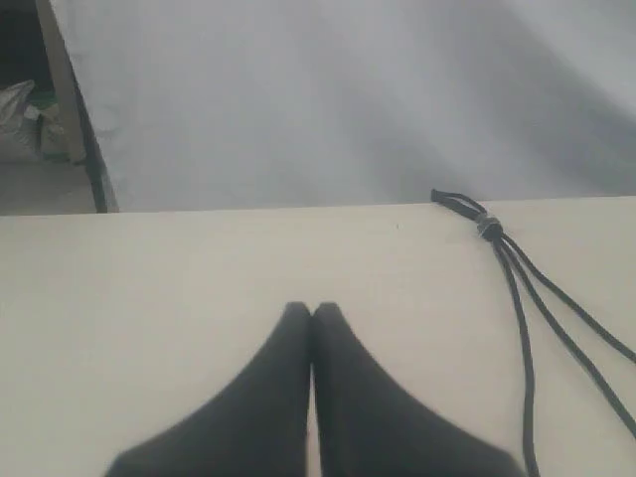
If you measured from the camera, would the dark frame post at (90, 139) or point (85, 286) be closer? Closer: point (85, 286)
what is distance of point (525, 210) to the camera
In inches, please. Point (525, 210) sits about 26.9 in away.
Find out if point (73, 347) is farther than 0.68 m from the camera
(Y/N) N
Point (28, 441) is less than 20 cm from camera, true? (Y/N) N
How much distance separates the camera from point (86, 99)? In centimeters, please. It's about 75.9 cm away.
